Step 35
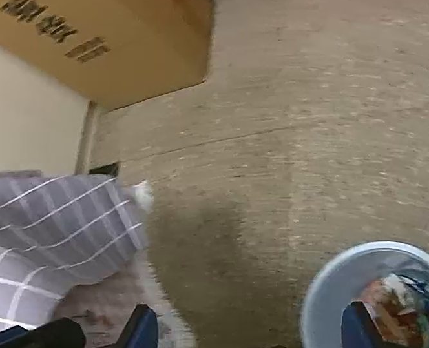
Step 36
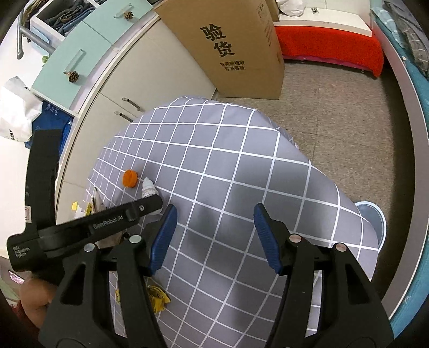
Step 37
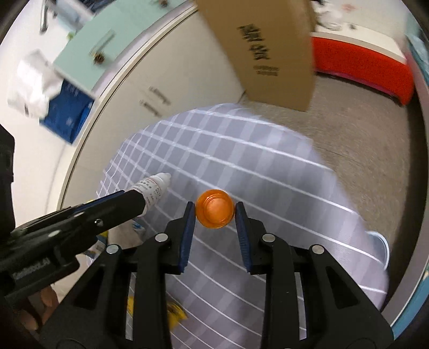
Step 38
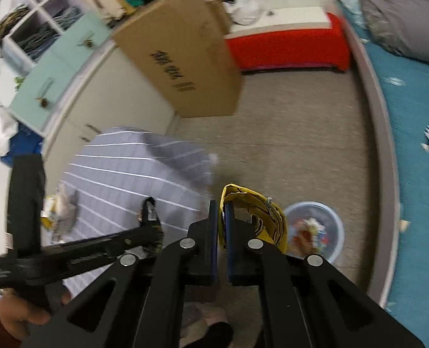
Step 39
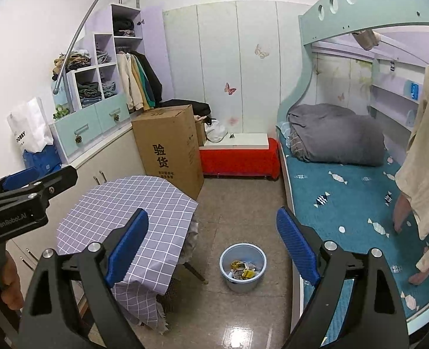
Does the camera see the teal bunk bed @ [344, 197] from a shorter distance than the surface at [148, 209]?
no
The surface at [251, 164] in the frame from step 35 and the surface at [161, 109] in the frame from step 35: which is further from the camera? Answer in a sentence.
When the surface at [251, 164] in the frame from step 35 and the surface at [161, 109] in the frame from step 35 are compared by camera distance, the farther is the surface at [161, 109] in the frame from step 35.
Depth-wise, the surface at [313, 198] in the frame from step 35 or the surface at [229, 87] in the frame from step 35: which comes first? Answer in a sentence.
Depth-wise, of the surface at [313, 198] in the frame from step 35 and the surface at [229, 87] in the frame from step 35, the nearer is the surface at [313, 198] in the frame from step 35.
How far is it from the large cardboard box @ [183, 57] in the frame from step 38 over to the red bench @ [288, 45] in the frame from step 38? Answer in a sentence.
The estimated distance from the red bench @ [288, 45] in the frame from step 38 to the large cardboard box @ [183, 57] in the frame from step 38 is 65.1 cm.
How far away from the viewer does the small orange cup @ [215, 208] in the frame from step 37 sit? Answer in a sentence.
The small orange cup @ [215, 208] in the frame from step 37 lies at roughly 12.2 cm from the camera.
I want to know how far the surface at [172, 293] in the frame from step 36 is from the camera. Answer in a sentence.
From the lens, the surface at [172, 293] in the frame from step 36 is about 16.1 cm away.
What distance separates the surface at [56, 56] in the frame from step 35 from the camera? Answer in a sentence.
The depth of the surface at [56, 56] in the frame from step 35 is 110.9 cm.
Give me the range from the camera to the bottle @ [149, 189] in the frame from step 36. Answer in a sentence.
The z-distance from the camera to the bottle @ [149, 189] in the frame from step 36 is 20.5 cm.
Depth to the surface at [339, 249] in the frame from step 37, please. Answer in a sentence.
The depth at the surface at [339, 249] in the frame from step 37 is 10.9 cm.
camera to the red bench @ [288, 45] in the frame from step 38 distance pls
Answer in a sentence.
The estimated depth of the red bench @ [288, 45] in the frame from step 38 from the camera is 91.3 cm.
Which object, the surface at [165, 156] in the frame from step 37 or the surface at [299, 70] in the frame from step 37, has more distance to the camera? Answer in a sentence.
Between the surface at [299, 70] in the frame from step 37 and the surface at [165, 156] in the frame from step 37, the one that lies farther from the camera is the surface at [299, 70] in the frame from step 37.
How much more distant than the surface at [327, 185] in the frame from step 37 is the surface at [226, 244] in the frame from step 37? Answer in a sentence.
The offset in depth of the surface at [226, 244] in the frame from step 37 relative to the surface at [327, 185] in the frame from step 37 is 2.9 cm.
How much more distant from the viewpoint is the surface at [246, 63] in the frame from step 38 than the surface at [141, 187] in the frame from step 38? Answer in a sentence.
Measured from the camera, the surface at [246, 63] in the frame from step 38 sits behind the surface at [141, 187] in the frame from step 38 by 83.2 cm.
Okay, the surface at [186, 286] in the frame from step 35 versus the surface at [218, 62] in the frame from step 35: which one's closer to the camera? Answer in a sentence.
From the camera's viewpoint, the closer of the surface at [186, 286] in the frame from step 35 and the surface at [218, 62] in the frame from step 35 is the surface at [186, 286] in the frame from step 35.
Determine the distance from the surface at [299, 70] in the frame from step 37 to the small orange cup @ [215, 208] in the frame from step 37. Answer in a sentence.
The direct distance between the surface at [299, 70] in the frame from step 37 and the small orange cup @ [215, 208] in the frame from step 37 works out to 85.1 cm.
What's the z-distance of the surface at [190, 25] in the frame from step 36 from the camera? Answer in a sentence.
The surface at [190, 25] in the frame from step 36 sits 59.1 cm from the camera.
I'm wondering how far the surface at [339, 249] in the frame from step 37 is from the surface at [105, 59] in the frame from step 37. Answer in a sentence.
distance from the surface at [105, 59] in the frame from step 37 to the surface at [339, 249] in the frame from step 37 is roughly 84.7 cm
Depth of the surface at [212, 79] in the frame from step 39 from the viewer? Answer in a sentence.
The surface at [212, 79] in the frame from step 39 sits 170.3 cm from the camera.
